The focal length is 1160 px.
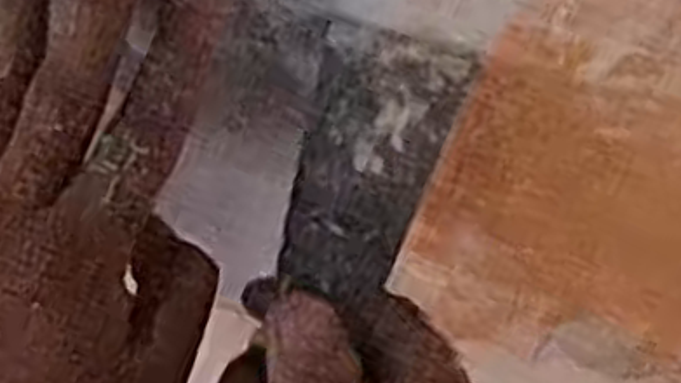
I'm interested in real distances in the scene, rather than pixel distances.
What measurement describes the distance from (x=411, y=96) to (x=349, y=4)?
34mm

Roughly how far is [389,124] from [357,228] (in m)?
0.03

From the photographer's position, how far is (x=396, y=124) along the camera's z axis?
31.5cm

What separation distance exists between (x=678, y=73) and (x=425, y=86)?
61mm

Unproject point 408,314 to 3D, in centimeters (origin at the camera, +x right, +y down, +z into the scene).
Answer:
(1.9, 3.5, 33.3)

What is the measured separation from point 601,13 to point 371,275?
9.3cm

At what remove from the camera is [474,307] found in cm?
47.1

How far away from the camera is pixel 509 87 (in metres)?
0.32

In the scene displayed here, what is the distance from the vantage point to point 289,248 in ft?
1.07

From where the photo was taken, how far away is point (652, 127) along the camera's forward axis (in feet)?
1.07

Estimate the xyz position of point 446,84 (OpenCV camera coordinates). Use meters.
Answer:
(0.027, -0.027, 0.312)

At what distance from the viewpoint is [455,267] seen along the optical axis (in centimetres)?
43.9

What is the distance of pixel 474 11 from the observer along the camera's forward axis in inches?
11.51

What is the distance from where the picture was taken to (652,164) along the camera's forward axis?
34.5 cm

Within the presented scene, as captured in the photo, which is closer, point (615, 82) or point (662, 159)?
point (615, 82)

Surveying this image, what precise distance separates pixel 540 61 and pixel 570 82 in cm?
1.2

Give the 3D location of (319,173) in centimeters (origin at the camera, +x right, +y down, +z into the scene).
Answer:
(-0.6, -0.5, 32.0)

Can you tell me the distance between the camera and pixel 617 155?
34.3cm

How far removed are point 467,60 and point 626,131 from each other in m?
0.05
